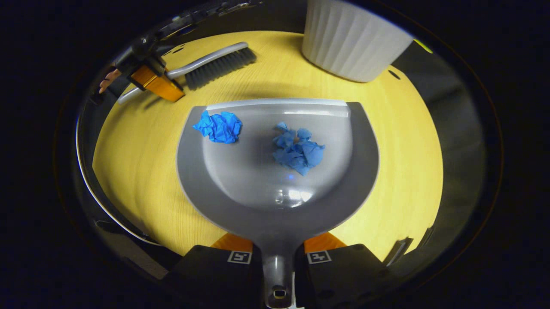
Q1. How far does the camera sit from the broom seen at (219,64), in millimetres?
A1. Approximately 172mm

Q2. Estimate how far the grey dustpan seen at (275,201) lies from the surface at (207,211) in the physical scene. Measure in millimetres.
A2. Approximately 76mm

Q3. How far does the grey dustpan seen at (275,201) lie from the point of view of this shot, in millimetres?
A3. Approximately 149mm

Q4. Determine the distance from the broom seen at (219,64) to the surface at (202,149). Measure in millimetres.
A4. Approximately 175mm

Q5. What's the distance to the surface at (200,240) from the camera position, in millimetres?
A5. Approximately 140mm

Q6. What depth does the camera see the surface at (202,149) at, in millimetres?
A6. Approximately 159mm

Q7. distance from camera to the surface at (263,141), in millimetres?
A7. Approximately 163mm

